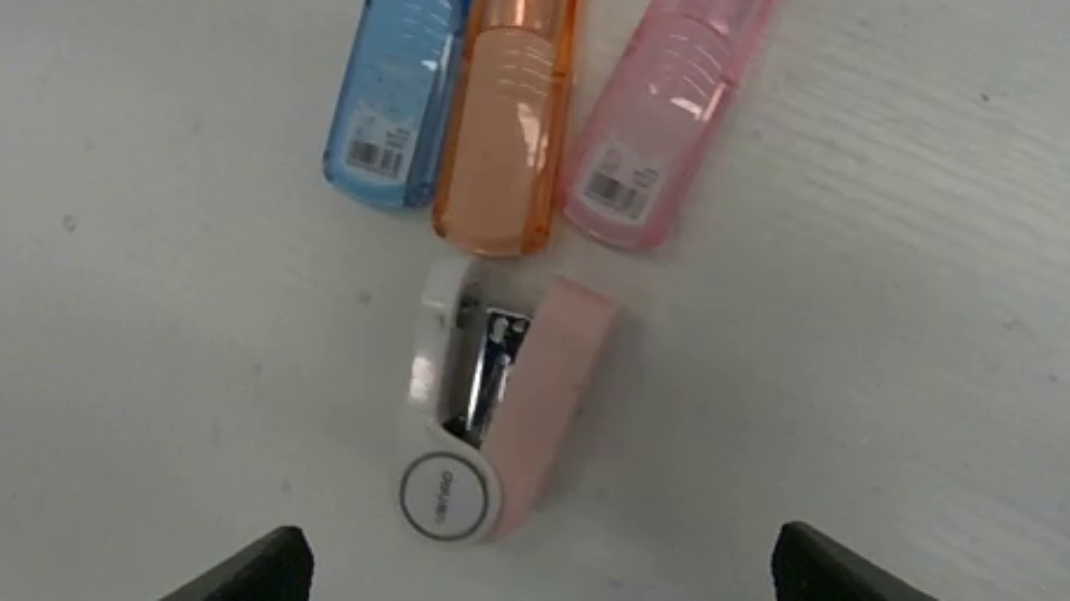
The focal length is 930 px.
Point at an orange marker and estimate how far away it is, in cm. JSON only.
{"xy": [495, 204], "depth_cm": 20.5}
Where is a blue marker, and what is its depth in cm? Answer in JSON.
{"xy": [385, 143], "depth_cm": 20.8}
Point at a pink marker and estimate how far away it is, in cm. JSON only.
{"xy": [645, 139], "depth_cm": 19.7}
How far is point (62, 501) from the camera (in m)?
0.260
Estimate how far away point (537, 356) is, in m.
0.200
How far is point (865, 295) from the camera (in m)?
0.206
